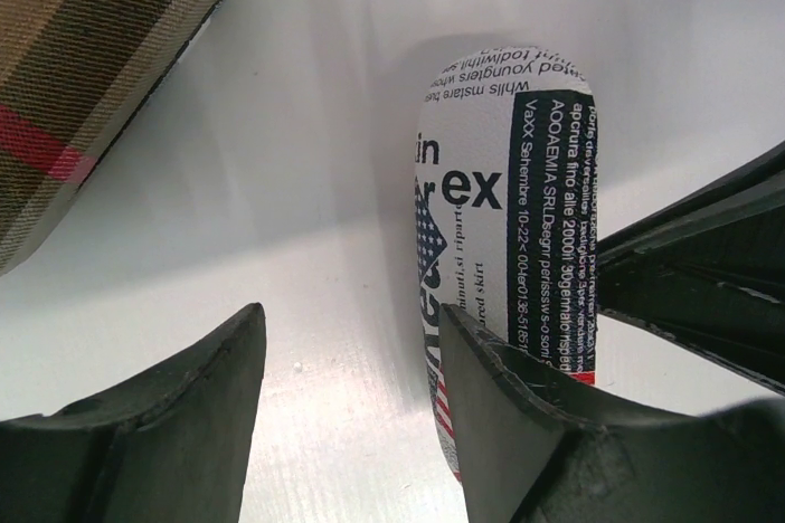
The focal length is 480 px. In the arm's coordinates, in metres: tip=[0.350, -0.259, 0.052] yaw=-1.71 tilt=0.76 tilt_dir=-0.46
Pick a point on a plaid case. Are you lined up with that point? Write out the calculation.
Plaid case: at (24, 67)
Where the gripper would land if lowered straight down: (322, 285)
Gap right in the picture ~ -0.081 m
Gap up in the picture ~ 0.068 m
Picture right, in the arm's axes = (cos(yaw), sin(yaw)) = (cos(-1.71), sin(-1.71)) = (-0.139, -0.990)
Picture up, in the arm's axes = (-sin(yaw), cos(yaw)) = (0.990, -0.139)
Move = gap right * picture right + gap up * picture up = -0.081 * (-0.139, -0.990) + 0.068 * (0.990, -0.139) = (0.079, 0.071) m
Target = tip + move = (0.350, -0.259) + (0.079, 0.071) = (0.429, -0.188) m
Length of the move = sqrt(0.079**2 + 0.071**2) = 0.106 m
Lined up (within 0.02 m)? 0.106 >= 0.02, so no
